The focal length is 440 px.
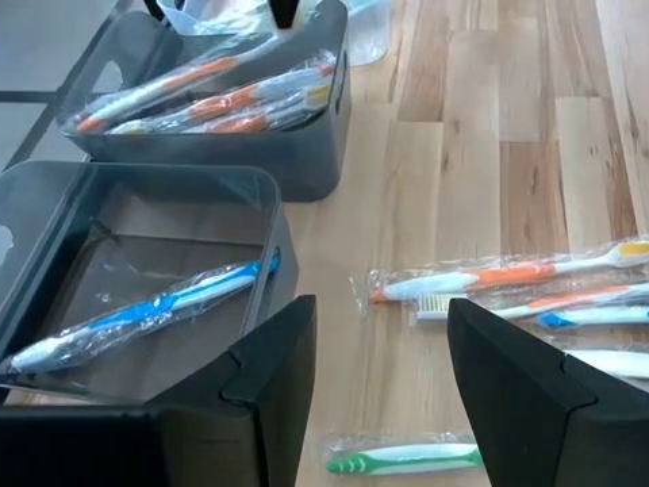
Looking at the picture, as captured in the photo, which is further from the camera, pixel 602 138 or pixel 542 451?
pixel 602 138

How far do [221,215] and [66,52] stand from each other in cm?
234.0

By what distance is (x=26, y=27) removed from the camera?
237.2 centimetres

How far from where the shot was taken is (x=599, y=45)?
368mm

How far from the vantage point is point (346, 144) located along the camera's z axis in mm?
364

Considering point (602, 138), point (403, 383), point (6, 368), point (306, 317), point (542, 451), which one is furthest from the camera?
point (602, 138)

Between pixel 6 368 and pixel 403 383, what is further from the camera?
pixel 6 368

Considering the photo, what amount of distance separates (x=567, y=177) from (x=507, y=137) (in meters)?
0.06

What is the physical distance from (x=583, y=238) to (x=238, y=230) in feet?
0.80

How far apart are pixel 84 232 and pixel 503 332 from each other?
1.151 ft

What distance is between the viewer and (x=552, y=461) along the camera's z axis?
0.200 ft

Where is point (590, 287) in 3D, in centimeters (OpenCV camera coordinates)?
(16.7, 2.8, 26.4)

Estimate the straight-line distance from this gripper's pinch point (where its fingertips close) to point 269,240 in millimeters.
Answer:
138

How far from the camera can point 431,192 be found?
0.32m

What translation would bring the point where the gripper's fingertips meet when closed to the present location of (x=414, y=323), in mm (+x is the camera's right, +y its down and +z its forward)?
(41, 31, 166)

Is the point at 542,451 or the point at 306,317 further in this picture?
the point at 306,317

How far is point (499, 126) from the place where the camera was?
1.124ft

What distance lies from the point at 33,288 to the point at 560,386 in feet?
1.16

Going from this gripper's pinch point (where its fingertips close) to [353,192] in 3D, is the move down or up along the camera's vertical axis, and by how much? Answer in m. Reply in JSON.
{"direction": "up", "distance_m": 0.059}

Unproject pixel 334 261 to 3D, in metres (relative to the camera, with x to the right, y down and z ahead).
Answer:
(0.008, 0.013, 0.309)

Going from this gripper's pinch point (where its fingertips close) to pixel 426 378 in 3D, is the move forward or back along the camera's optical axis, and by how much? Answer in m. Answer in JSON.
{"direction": "forward", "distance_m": 0.148}

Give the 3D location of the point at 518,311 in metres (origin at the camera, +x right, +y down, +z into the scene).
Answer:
(0.119, 0.042, 0.261)

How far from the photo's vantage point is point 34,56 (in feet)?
7.26

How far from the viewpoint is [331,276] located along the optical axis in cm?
30.3

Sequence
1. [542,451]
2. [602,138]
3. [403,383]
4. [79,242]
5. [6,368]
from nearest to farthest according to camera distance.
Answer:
[542,451], [403,383], [6,368], [602,138], [79,242]

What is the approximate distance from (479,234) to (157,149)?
23.8cm

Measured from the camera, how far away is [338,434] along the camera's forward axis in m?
0.25
